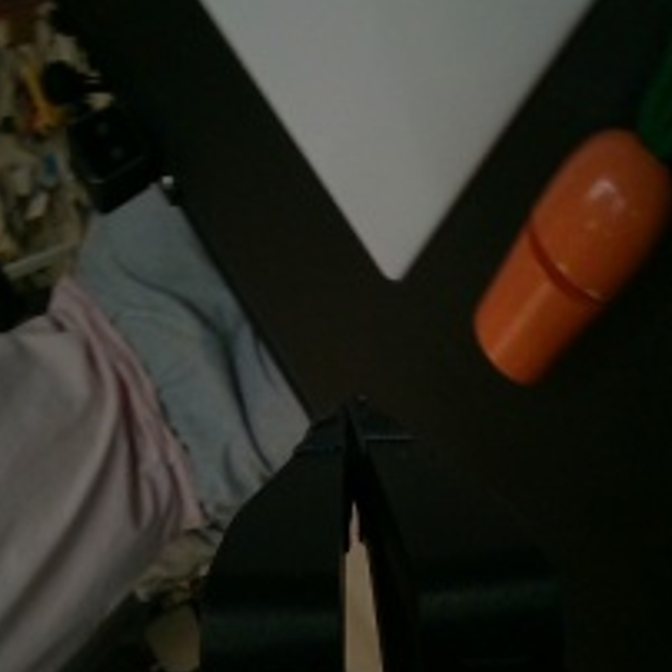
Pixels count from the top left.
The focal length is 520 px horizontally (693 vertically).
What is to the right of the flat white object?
An orange, carrot-like object
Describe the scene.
A dark table holds a flat white object with a pointed corner and an orange, carrot-like item with a green end. Black gripper jaws reach in from the bottom. On the left, beyond the table's edge, are grey-blue and pinkish fabrics and some blurry clutter.
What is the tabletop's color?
Very dark, nearly black or brown
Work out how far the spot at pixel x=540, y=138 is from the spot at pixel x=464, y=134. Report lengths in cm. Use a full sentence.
The spot at pixel x=540, y=138 and the spot at pixel x=464, y=134 sit about 2.9 centimetres from each other.
